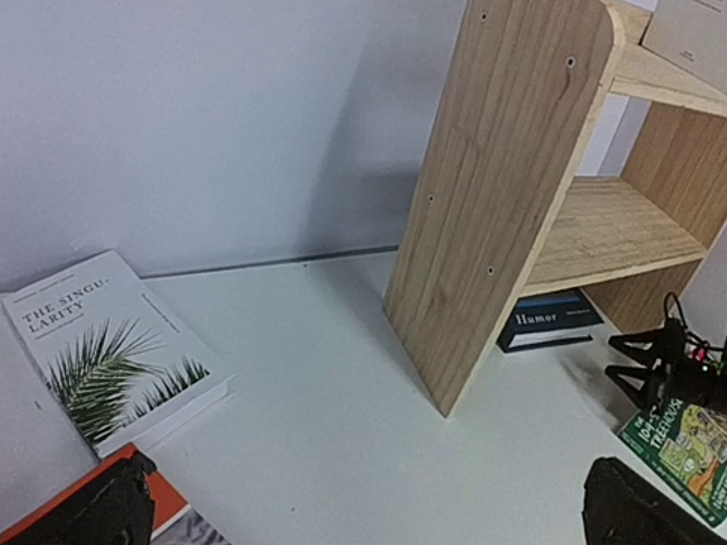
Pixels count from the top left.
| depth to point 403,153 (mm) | 763 |
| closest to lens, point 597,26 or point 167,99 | point 597,26 |
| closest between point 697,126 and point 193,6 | point 193,6 |
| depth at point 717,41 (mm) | 459 |
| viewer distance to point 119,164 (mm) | 579 |
